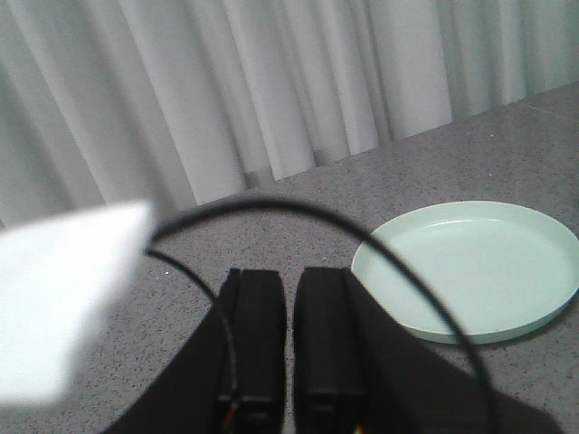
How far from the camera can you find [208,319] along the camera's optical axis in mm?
89

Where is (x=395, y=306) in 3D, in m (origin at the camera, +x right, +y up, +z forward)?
(0.088, -0.091, 0.371)

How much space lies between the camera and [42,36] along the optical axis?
0.591m

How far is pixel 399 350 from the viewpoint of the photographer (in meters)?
0.077

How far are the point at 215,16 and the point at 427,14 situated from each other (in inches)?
12.01

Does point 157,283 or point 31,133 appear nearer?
point 157,283

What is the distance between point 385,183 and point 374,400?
1.740ft

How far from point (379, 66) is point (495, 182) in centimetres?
28.7

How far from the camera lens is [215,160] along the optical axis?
692 millimetres

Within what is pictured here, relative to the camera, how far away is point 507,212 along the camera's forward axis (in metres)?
0.424

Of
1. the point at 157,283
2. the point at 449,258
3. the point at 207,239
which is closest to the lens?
the point at 449,258

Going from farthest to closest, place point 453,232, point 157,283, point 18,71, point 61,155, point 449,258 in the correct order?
1. point 61,155
2. point 18,71
3. point 157,283
4. point 453,232
5. point 449,258

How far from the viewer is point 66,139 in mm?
682

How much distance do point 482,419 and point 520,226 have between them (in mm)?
397

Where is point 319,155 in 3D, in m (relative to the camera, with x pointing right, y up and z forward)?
(0.050, 0.070, 0.755)

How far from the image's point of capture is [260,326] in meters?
0.088

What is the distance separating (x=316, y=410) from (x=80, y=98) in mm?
656

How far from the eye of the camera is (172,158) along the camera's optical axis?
71.1 cm

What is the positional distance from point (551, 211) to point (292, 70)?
415 mm

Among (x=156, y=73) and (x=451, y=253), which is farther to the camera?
(x=156, y=73)

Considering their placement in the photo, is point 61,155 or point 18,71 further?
point 61,155

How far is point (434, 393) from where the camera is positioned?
66 mm

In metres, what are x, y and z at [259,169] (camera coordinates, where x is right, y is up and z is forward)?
(-0.053, 0.046, 0.751)
